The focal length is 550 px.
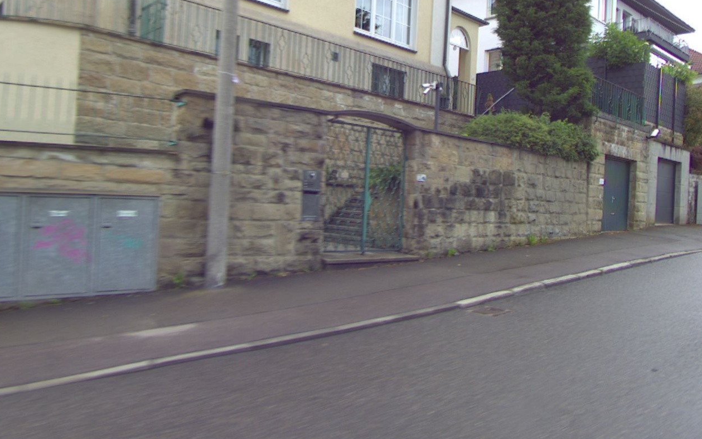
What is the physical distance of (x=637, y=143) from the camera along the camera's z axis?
17865mm

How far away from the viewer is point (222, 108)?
7.40 m

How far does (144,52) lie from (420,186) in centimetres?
570

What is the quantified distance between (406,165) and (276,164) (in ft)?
9.98

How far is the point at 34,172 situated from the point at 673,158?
21546 millimetres

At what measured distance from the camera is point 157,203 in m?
7.30

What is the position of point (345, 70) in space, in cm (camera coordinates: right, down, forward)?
(-17, -407, 1538)

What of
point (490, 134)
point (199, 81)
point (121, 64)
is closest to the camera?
point (121, 64)

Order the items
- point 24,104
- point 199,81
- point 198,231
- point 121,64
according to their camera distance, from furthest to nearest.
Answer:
point 199,81
point 121,64
point 24,104
point 198,231

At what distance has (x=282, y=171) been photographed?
843 cm

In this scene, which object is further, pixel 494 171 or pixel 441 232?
pixel 494 171

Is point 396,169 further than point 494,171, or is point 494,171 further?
point 494,171

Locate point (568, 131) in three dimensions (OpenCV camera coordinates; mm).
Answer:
(5552, -2179, 14305)

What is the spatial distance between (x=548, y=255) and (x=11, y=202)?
9.23 m

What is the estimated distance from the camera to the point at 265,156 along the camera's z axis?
8.19 meters

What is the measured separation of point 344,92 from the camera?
1355 cm

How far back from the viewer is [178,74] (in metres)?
10.4

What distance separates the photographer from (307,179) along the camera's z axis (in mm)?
8747

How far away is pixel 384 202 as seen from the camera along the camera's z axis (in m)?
11.0

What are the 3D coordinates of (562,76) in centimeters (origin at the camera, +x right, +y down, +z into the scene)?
(558, -366, 1471)

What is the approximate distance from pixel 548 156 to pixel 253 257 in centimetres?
888

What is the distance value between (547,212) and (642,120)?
7351mm

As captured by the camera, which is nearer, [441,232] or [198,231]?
[198,231]
